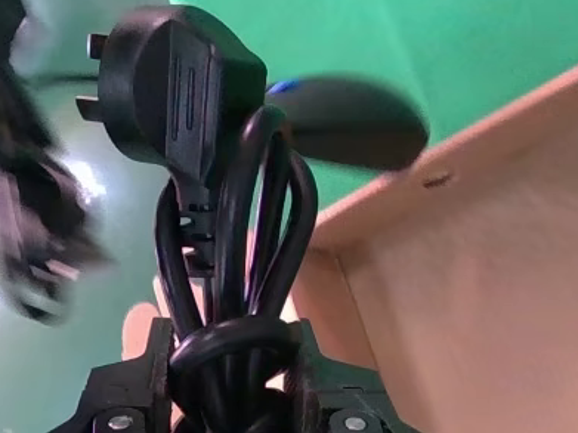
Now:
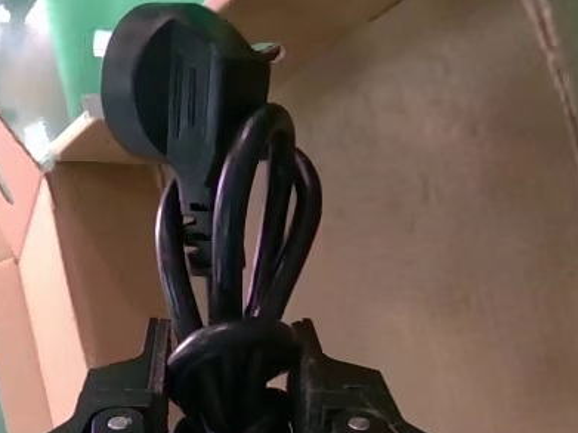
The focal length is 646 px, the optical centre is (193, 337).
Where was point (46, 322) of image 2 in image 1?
hidden
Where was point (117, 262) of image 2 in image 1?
hidden
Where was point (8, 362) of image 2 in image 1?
out of view
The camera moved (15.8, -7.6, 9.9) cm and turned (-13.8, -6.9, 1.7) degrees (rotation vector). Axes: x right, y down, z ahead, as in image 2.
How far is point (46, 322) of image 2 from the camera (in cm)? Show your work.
In image 1: hidden, so can't triangulate
Depth ≈ 40.6 cm
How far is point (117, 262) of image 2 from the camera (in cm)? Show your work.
In image 1: hidden, so can't triangulate
Depth ≈ 27.9 cm
